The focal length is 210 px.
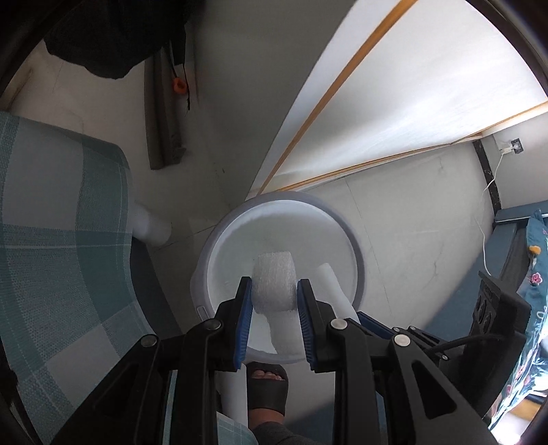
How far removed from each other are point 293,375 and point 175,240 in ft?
1.340

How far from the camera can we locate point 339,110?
0.392ft

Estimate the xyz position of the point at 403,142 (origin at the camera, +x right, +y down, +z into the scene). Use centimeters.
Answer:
(22.8, -16.0, 29.5)

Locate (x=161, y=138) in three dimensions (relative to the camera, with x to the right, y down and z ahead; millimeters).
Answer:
(-252, -214, 395)

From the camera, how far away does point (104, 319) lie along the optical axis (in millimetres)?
112

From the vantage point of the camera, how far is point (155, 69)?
387mm

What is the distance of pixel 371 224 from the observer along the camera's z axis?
1.664 feet

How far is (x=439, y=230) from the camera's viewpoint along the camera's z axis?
58.9cm

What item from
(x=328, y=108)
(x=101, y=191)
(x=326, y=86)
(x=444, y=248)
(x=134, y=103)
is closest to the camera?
(x=326, y=86)

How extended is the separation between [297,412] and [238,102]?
25.41 inches

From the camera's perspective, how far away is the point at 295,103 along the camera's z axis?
0.094 metres

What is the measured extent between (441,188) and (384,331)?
79.3cm

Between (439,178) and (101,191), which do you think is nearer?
(101,191)

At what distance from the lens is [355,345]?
0.201ft

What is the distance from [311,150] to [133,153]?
43.2 centimetres

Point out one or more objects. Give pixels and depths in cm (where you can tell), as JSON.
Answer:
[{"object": "teal plaid cushion", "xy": [51, 240]}, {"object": "white round bin", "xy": [356, 246]}, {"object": "black sandal", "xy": [267, 386]}, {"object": "white cable", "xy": [483, 249]}, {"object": "chunky white foam block", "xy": [274, 270], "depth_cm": 12.6}]

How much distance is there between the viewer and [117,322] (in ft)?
0.418

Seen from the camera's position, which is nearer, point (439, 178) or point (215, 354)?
point (215, 354)
